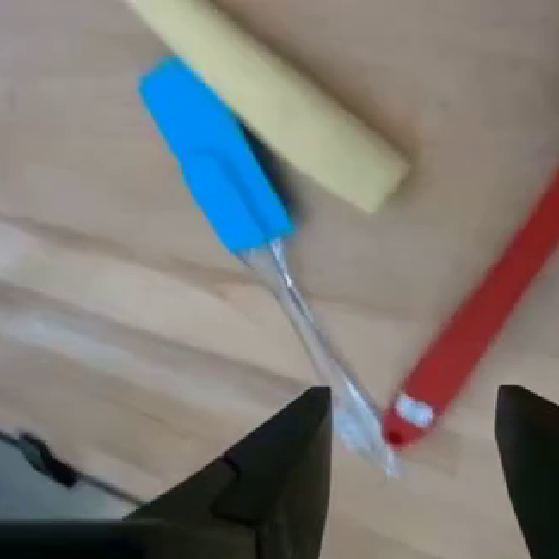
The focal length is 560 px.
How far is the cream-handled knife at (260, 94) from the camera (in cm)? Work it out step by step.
Real span ≈ 1.9 cm
Endpoints: (242, 118), (287, 61)
Span in the image = √((287 − 242)² + (118 − 61)²) = 73 px
Depth = focal length × real span / span in the image = 560 × 1.9 / 73 = 14.6 cm
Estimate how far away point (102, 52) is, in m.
0.174
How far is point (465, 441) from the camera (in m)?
0.204
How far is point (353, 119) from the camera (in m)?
0.142
